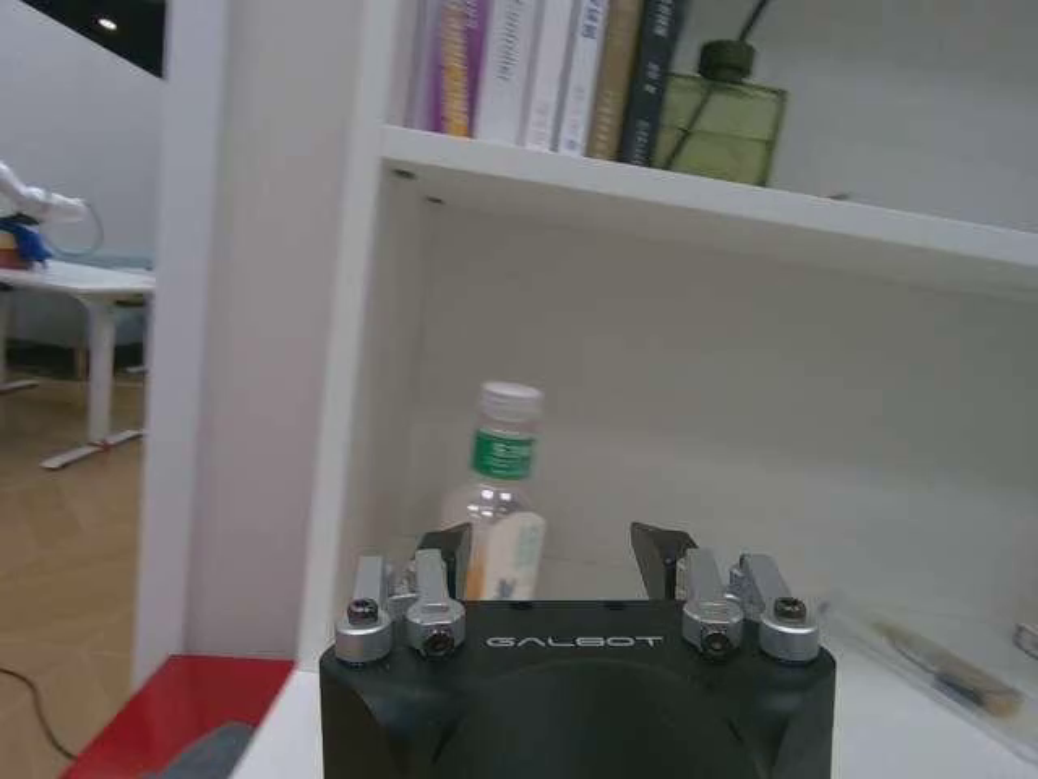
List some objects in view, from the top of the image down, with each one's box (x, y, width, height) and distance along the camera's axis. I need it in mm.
book: [587, 0, 57, 161]; 395 mm
book: [620, 0, 64, 166]; 393 mm
book: [558, 0, 52, 156]; 394 mm
book: [474, 0, 66, 144]; 402 mm
book: [522, 0, 52, 151]; 394 mm
book: [431, 0, 57, 136]; 401 mm
book: [405, 0, 38, 130]; 412 mm
green glass bottle: [654, 41, 133, 144]; 461 mm
white table: [0, 261, 154, 208]; 2551 mm
clear plastic bottle: [441, 381, 102, 218]; 407 mm
clear plastic package: [819, 594, 219, 170]; 526 mm
white table: [234, 644, 804, 135]; 455 mm

